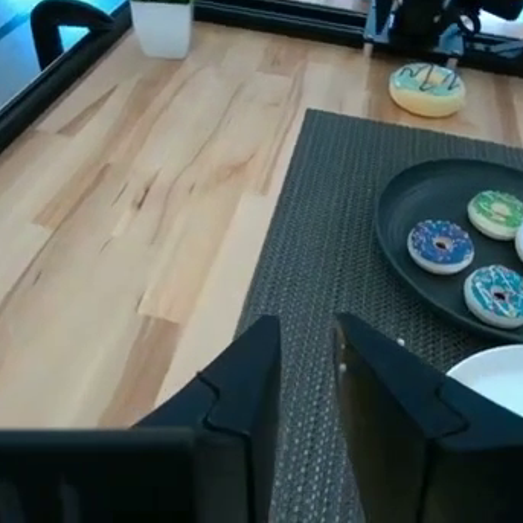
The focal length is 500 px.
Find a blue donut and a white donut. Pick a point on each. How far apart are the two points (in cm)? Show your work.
Blue donut: pixel (439, 241), depth ≈ 38.3 cm
White donut: pixel (426, 87), depth ≈ 54.2 cm
Offset in the image plane ≈ 17.9 cm
Depth offset = 54.2 - 38.3 = 15.9 cm
Straight-line distance = sqrt(offset in the image plane^2 + depth offset^2) = sqrt(17.9^2 + 15.9^2) = 23.9 cm
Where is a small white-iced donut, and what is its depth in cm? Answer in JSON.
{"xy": [500, 301], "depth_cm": 34.7}
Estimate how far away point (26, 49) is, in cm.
233.2
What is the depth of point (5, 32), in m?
2.426
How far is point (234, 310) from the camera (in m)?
0.352
